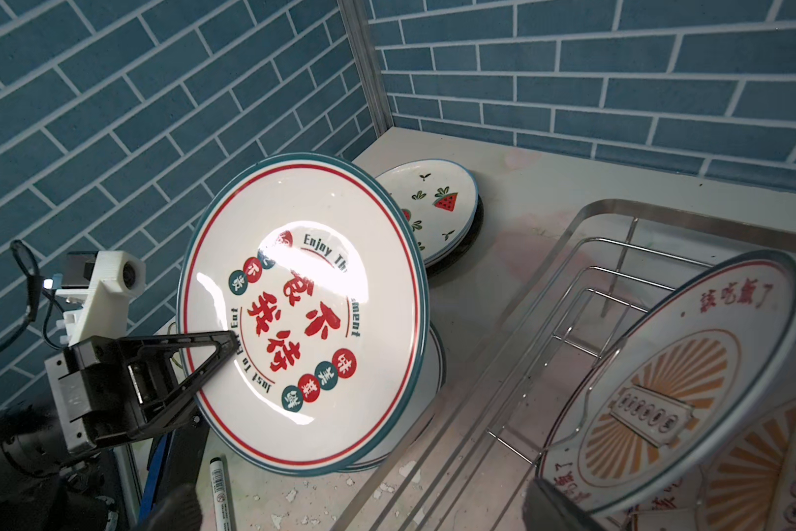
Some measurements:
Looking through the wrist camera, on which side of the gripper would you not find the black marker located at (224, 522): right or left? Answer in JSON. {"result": "right"}
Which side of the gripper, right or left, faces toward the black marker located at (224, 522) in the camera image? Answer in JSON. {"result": "left"}
